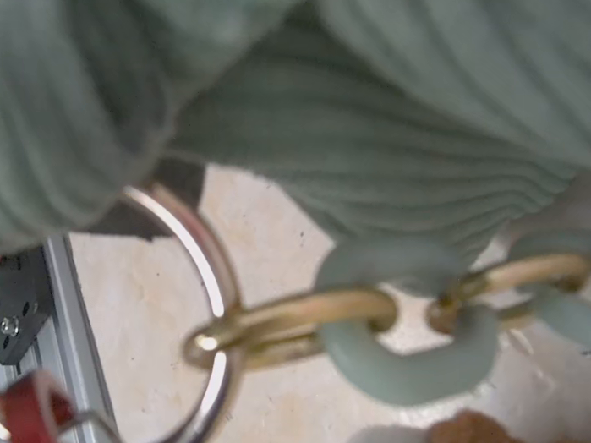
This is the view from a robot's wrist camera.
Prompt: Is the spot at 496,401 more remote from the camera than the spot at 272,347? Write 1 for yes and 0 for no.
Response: 1

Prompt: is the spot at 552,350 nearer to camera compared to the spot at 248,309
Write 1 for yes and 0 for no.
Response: 0

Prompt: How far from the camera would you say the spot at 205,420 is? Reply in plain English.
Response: Its depth is about 7.1 centimetres.

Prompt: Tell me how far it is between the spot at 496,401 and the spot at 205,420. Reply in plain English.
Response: Just about 9.8 centimetres.

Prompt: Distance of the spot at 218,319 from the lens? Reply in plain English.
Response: The spot at 218,319 sits about 7.2 centimetres away.

